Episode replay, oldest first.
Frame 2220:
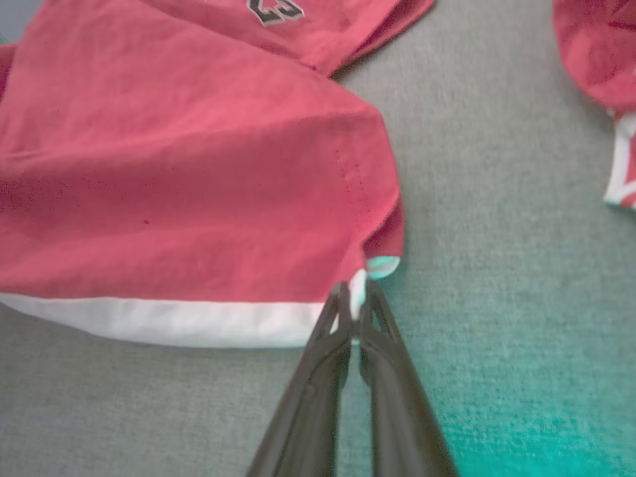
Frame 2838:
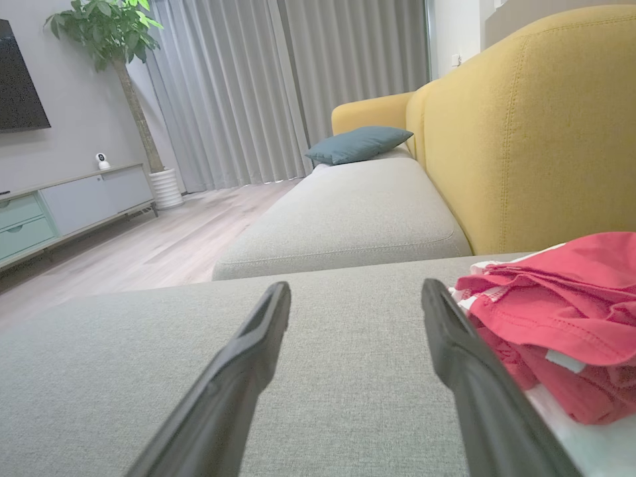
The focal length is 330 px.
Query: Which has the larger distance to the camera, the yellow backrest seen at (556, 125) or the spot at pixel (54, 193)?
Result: The spot at pixel (54, 193)
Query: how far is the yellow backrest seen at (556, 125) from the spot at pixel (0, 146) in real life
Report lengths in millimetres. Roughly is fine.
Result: Approximately 3120 millimeters
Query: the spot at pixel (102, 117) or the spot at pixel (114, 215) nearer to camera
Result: The spot at pixel (114, 215)
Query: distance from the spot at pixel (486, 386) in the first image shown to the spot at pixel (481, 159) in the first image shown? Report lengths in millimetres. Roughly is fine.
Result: Approximately 80 millimeters
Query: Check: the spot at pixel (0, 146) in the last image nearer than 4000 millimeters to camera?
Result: Yes
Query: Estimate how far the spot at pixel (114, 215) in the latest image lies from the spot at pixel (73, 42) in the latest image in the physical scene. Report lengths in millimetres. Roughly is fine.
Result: Approximately 1570 millimeters
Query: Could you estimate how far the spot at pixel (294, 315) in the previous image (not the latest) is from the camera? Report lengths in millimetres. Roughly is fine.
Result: Approximately 105 millimeters
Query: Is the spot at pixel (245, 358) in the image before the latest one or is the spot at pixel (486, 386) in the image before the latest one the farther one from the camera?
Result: The spot at pixel (245, 358) in the image before the latest one
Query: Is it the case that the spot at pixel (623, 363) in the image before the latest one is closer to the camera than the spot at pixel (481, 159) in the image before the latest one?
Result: Yes
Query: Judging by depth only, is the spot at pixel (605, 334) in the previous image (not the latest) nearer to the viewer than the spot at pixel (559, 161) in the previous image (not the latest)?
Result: Yes
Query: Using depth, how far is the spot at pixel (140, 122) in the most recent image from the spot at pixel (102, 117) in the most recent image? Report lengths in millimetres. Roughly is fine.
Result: Approximately 320 millimeters
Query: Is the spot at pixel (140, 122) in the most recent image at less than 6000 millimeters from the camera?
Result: Yes
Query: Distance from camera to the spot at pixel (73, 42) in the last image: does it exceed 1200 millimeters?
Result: Yes
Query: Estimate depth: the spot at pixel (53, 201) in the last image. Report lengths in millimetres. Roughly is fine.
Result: Approximately 2290 millimeters
